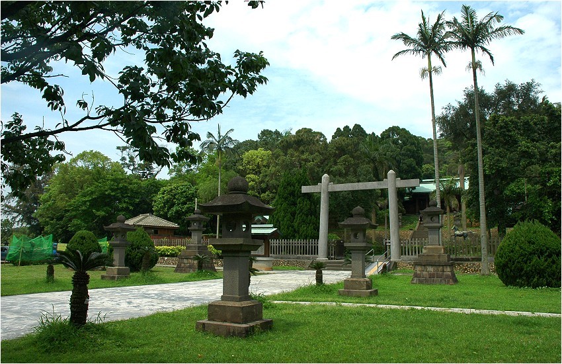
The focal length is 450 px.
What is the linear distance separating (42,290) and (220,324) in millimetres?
8816

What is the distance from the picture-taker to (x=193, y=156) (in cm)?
607

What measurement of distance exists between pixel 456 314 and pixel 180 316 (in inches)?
212

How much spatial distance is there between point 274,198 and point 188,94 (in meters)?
33.4

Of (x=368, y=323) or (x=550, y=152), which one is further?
(x=550, y=152)

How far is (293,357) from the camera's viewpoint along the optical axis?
5.64 meters

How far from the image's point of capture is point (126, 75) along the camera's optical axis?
5.61m

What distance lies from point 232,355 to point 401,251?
21.1 m

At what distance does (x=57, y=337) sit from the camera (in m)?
6.18

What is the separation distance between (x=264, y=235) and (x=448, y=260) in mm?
14954

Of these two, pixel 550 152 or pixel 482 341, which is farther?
pixel 550 152

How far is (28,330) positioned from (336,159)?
109ft

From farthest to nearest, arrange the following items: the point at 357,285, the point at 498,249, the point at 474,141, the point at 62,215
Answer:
the point at 62,215, the point at 474,141, the point at 498,249, the point at 357,285

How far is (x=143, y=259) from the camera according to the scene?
62.1ft

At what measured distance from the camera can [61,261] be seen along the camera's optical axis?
25.0 ft

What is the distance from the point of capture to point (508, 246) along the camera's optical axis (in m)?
13.9

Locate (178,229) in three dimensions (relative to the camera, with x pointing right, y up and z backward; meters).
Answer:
(-9.34, -4.36, -40.69)

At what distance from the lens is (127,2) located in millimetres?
5242

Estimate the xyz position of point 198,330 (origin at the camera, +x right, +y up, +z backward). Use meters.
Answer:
(-1.34, -2.39, -7.22)

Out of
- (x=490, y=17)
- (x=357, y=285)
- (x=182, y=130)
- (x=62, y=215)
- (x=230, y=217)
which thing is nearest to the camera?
(x=182, y=130)

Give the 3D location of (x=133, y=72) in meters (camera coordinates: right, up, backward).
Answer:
(-1.86, 1.38, -5.63)

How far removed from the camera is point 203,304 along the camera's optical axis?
10727 millimetres

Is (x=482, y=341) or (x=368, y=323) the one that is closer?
(x=482, y=341)
